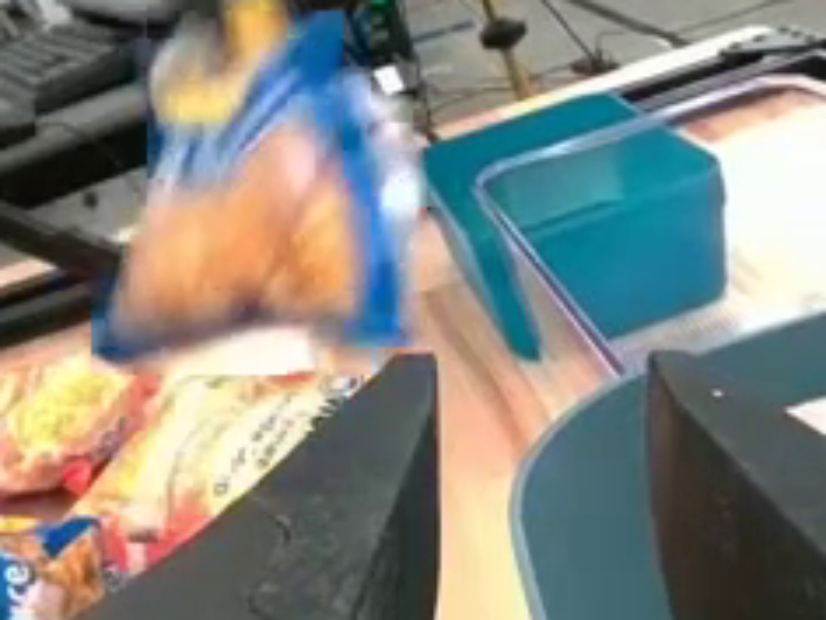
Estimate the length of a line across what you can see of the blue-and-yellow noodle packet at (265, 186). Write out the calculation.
True span ≈ 9.1 cm
Endpoints: (250, 325), (286, 5)
Apparent span = sqrt((286 - 250)^2 + (325 - 5)^2) = 322 px
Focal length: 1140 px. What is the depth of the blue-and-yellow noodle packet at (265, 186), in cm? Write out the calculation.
Depth = focal length * true span / apparent span = 1140 * 9.1 / 322 = 32.2 cm
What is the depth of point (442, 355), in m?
0.57
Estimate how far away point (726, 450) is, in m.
0.08
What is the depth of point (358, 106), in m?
0.31
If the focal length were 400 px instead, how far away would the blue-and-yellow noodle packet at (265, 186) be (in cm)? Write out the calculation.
Depth = focal length * true span / apparent span = 400 * 9.1 / 322 = 11.3 cm
